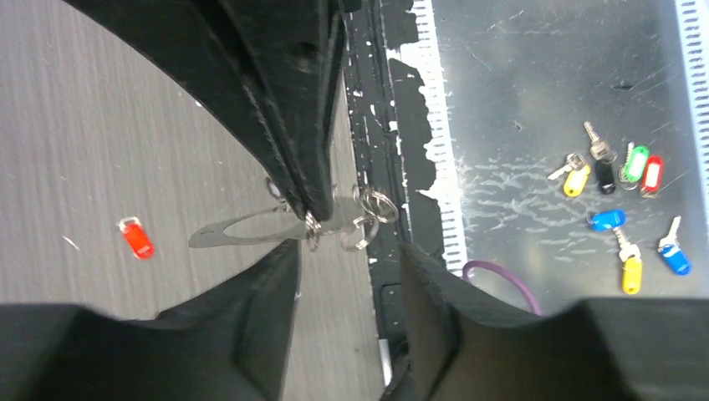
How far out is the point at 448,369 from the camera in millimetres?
75

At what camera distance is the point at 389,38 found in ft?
1.564

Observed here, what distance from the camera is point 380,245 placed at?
471mm

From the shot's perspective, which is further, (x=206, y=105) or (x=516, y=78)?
(x=516, y=78)

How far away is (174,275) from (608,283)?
571mm

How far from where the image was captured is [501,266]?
0.474 m

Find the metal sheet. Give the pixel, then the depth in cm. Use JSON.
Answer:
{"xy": [518, 83], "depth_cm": 48.1}

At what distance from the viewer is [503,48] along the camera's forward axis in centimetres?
48.2

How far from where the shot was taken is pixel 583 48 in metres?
0.485

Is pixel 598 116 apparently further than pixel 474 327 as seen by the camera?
Yes

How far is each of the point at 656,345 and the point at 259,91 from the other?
3.90 inches

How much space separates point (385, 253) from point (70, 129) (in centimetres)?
43.8

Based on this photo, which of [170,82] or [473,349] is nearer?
[473,349]

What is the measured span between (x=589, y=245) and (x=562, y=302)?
84mm

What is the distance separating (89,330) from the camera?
0.037m

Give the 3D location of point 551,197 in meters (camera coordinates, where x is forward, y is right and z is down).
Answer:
(0.477, 0.262, -0.007)

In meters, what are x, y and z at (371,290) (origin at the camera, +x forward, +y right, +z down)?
(0.471, 0.023, 0.114)

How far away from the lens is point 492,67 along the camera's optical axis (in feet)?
1.576

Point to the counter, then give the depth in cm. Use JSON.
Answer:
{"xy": [84, 150], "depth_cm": 46.3}
